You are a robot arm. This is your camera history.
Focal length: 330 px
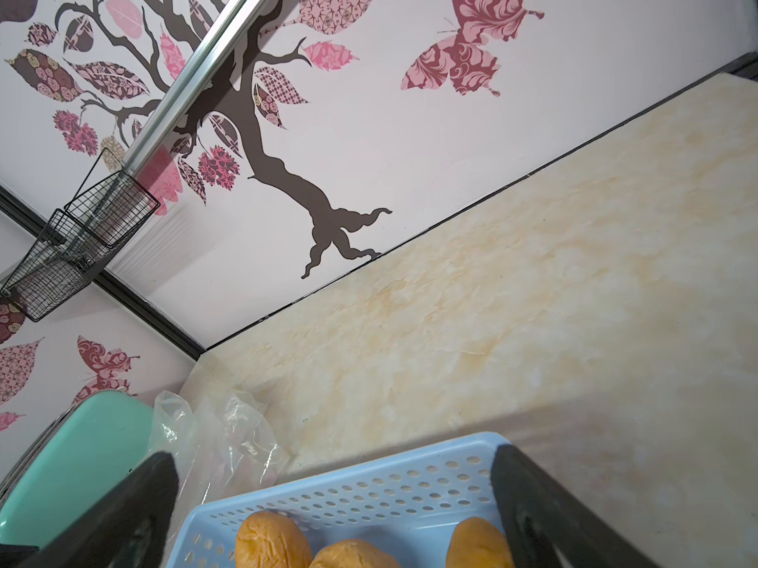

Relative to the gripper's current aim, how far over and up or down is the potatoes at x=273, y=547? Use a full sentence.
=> To face the potatoes at x=273, y=547 head-on, the hand should translate 0.051 m to the left and 0.213 m down.
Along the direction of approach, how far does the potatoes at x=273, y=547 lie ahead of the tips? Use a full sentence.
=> Looking down the gripper's axis, the fingertips are behind the potatoes at x=273, y=547 by 0.086 m.
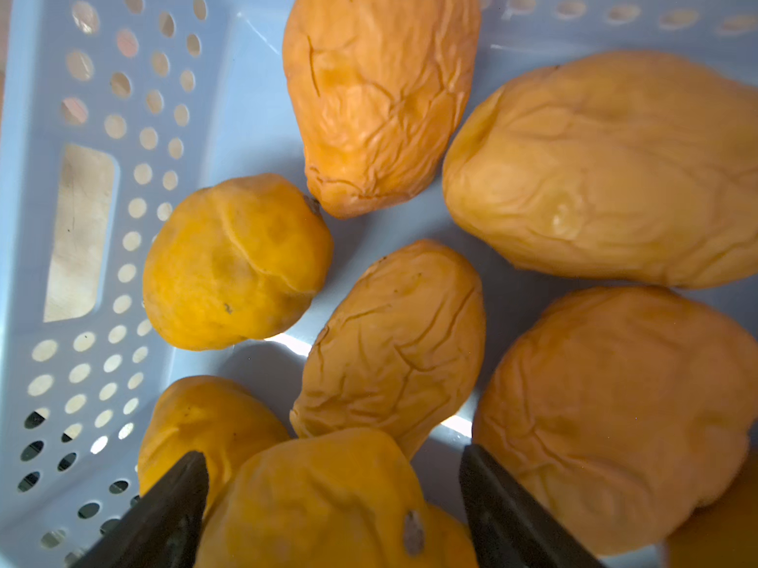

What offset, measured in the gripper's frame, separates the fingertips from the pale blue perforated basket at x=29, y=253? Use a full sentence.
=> The end effector reaches the pale blue perforated basket at x=29, y=253 with its fingertips after moving 0.112 m to the left, 0.043 m up and 0.047 m forward.
